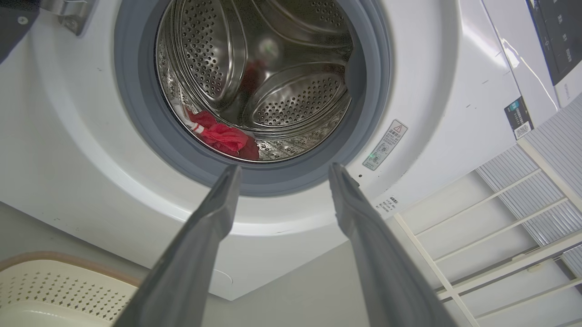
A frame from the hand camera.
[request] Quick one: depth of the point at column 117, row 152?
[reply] roughly 32.9 centimeters
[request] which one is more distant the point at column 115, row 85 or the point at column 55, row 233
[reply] the point at column 55, row 233
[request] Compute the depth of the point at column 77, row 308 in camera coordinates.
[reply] roughly 36.3 centimeters
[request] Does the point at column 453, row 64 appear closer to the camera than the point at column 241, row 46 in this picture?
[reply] yes
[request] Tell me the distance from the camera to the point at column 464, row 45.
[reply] roughly 23.6 centimeters
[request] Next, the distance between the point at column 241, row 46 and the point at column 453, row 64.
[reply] roughly 51.7 centimeters
